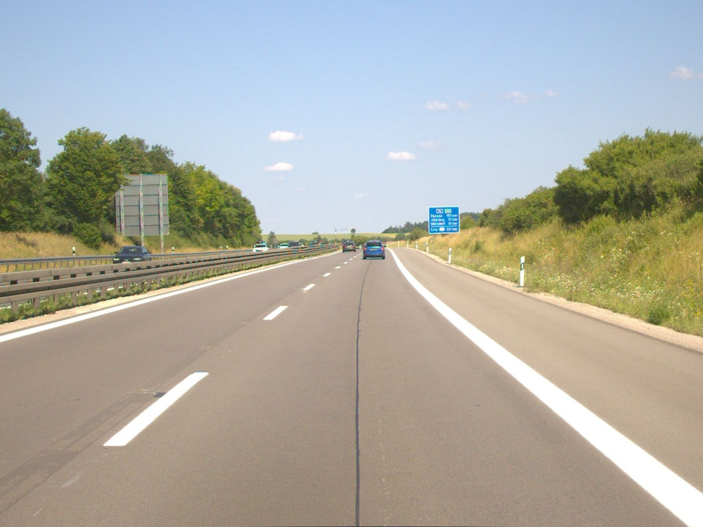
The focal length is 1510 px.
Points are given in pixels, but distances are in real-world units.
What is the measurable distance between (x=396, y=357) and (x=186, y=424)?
756 centimetres

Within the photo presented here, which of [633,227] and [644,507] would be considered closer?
[644,507]

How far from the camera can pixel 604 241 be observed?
6012cm

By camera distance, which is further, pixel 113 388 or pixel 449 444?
pixel 113 388

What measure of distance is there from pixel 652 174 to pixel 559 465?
178 ft

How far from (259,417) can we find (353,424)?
96 cm

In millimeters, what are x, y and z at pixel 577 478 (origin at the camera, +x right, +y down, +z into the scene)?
(1455, 1380, 9696)

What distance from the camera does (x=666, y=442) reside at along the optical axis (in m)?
11.5

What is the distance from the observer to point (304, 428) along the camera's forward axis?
12.2 m

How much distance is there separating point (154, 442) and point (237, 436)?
2.30 feet

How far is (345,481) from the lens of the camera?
9.63m

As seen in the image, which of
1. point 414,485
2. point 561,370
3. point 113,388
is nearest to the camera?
point 414,485

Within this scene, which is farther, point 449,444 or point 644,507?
point 449,444

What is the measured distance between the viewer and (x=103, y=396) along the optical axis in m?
14.7

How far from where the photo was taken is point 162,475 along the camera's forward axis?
9.86 m

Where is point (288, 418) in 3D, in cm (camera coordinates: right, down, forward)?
(-54, 132, 1287)

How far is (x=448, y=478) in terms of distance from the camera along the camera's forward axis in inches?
384

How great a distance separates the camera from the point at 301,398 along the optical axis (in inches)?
573

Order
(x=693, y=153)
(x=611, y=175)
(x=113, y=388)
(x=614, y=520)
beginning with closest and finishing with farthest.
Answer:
1. (x=614, y=520)
2. (x=113, y=388)
3. (x=693, y=153)
4. (x=611, y=175)

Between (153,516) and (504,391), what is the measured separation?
756cm

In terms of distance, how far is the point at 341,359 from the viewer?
19309 millimetres

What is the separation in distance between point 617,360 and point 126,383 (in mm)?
6840

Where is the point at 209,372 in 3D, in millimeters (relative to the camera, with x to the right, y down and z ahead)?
(-1635, 1247, 17376)
